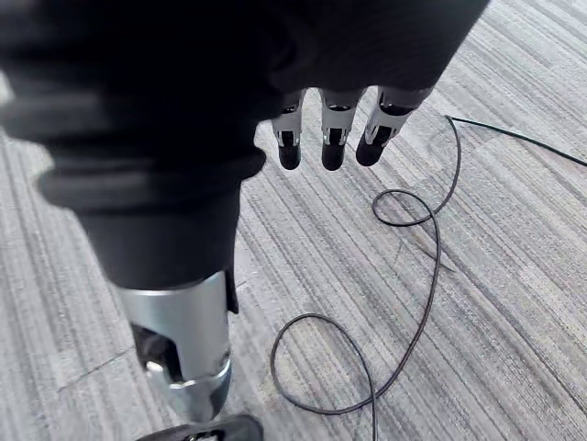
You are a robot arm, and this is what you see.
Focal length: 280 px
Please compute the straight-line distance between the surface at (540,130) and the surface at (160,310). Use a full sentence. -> The surface at (540,130) and the surface at (160,310) sit about 0.777 meters from each other.
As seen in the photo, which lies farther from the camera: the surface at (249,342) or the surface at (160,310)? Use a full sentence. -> Out of the surface at (249,342) and the surface at (160,310), the one further from the camera is the surface at (249,342).
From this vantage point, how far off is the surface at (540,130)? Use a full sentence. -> Along the camera's viewing axis, the surface at (540,130) is 0.562 meters out.
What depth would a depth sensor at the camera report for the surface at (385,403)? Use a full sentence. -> The estimated depth of the surface at (385,403) from the camera is 0.382 meters.
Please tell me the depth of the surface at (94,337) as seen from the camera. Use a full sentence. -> Measured from the camera, the surface at (94,337) is 0.427 meters away.
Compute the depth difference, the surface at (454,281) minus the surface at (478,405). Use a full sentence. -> The additional distance from the camera to the surface at (454,281), beyond the surface at (478,405), is 0.070 meters.
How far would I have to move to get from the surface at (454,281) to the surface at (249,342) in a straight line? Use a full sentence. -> A straight line from the surface at (454,281) to the surface at (249,342) would be 0.341 meters long.
